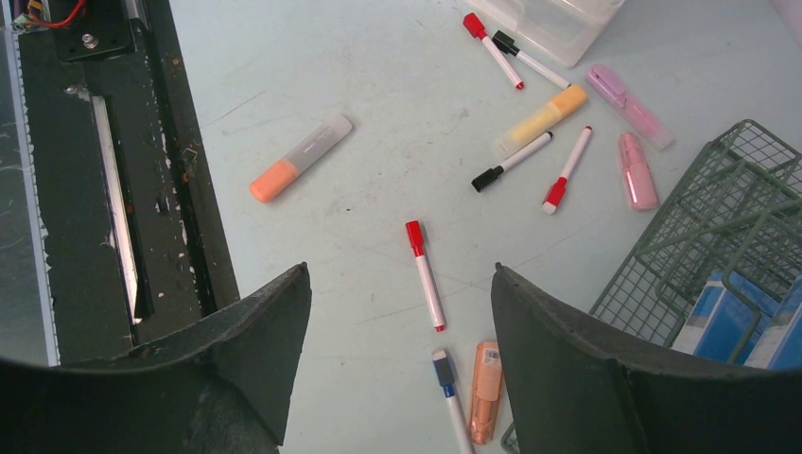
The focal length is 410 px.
To extend this photo's scene beyond the gripper, continuing away from the orange highlighter at [324, 137], should I add canvas on the right or left edge? Right.
Is the x-value of the orange highlighter at [324, 137] larger than that of the yellow highlighter at [572, 98] in the image? No.
If the arm must approach the yellow highlighter at [572, 98] from the side without crossing over the red-capped marker at [413, 226] in the image, should it come from the right or left? Right.
